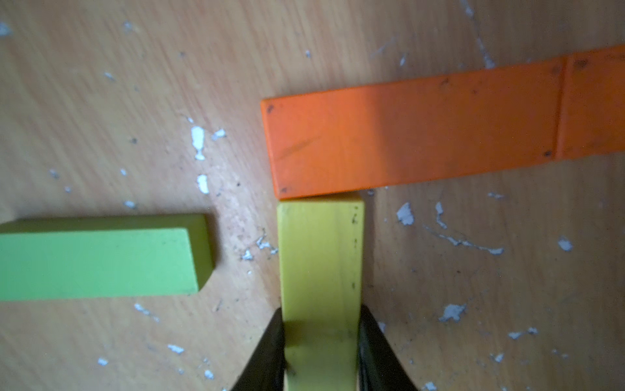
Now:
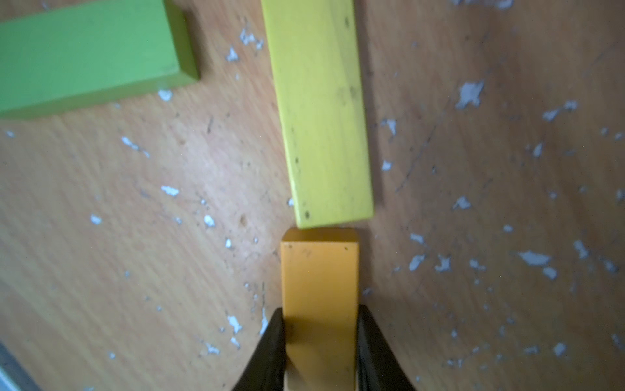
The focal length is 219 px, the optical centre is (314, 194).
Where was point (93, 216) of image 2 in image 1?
[100, 359]
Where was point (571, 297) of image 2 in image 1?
out of view
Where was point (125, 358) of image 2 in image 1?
out of view
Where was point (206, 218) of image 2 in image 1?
[206, 372]
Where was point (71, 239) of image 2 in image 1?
[78, 374]
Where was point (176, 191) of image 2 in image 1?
[180, 349]
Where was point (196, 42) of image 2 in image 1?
[213, 241]
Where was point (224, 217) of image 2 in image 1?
[222, 373]
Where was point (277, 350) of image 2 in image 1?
on the gripper
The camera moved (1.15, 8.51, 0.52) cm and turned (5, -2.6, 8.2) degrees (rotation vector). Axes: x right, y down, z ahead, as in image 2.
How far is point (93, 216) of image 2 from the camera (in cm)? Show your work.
In image 1: (100, 359)
Lens distortion: small, but non-square pixels can throw off triangulation
Depth by eye: about 9.4 cm
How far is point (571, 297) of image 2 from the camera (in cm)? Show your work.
In image 1: out of view, so can't triangulate
Depth by eye: about 9.8 cm
